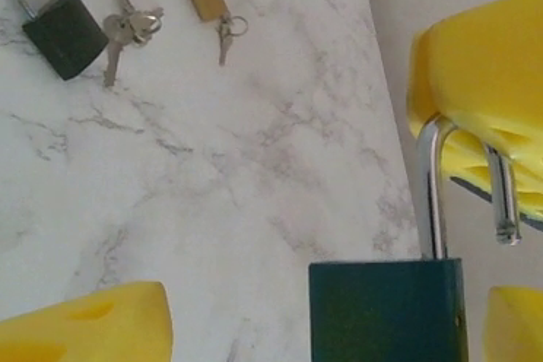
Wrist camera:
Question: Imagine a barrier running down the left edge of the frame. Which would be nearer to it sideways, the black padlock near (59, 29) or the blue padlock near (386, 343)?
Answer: the black padlock

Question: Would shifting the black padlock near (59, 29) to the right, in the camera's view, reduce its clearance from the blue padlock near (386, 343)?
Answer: yes

